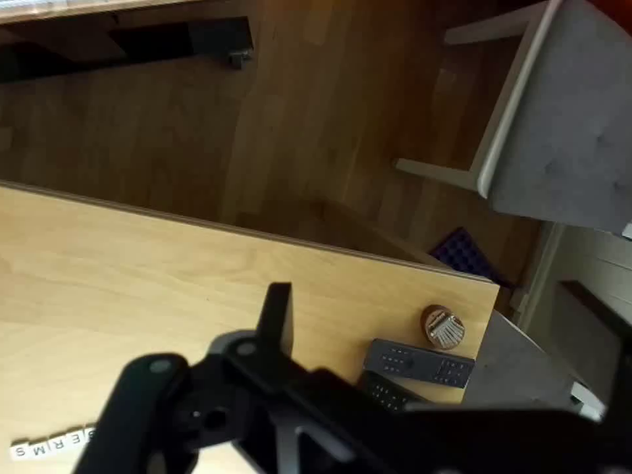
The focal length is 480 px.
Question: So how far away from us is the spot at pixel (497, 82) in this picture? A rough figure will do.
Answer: 145 cm.

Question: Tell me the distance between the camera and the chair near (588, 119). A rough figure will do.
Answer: 98 cm.

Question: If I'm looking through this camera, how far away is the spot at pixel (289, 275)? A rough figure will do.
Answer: 61 cm.

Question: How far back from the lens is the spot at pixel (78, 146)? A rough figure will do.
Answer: 123 cm.

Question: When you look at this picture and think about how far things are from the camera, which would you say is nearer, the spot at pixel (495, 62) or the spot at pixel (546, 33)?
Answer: The spot at pixel (546, 33).

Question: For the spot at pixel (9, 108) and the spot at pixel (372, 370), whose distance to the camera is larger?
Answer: The spot at pixel (9, 108).

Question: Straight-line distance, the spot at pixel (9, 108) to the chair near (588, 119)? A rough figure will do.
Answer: 130 cm.

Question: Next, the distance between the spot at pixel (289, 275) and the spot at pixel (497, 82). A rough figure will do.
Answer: 115 cm.

